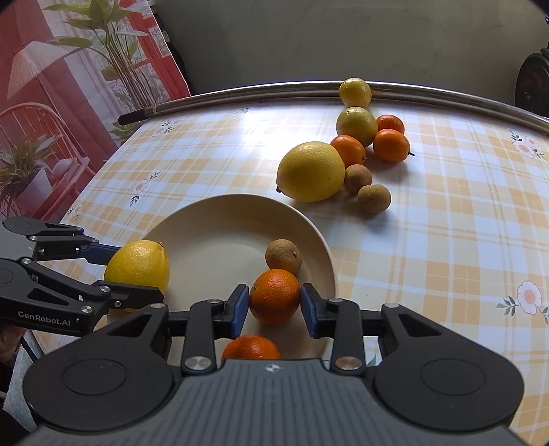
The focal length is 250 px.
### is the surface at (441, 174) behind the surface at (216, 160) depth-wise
No

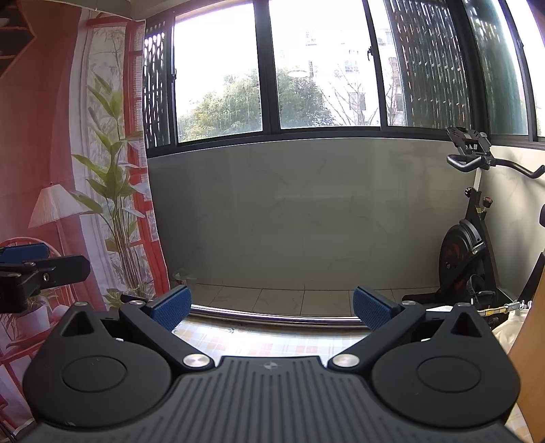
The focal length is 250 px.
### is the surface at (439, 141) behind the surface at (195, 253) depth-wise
No

